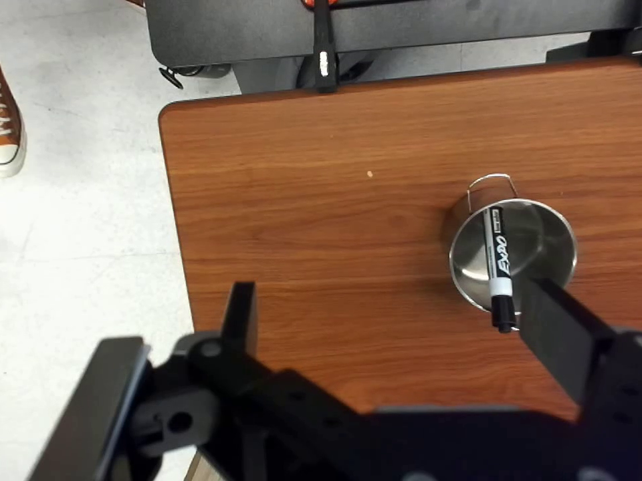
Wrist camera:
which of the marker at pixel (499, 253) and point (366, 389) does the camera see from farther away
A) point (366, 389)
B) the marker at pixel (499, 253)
A
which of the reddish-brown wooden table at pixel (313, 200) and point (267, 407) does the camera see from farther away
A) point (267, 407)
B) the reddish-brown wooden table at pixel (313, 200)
B
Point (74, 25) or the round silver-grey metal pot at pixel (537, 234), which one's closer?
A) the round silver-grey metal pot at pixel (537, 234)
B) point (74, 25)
A
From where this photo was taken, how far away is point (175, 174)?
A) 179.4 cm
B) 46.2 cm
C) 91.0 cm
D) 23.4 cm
B
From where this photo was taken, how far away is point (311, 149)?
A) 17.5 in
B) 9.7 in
A
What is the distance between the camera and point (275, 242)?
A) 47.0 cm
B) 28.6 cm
A
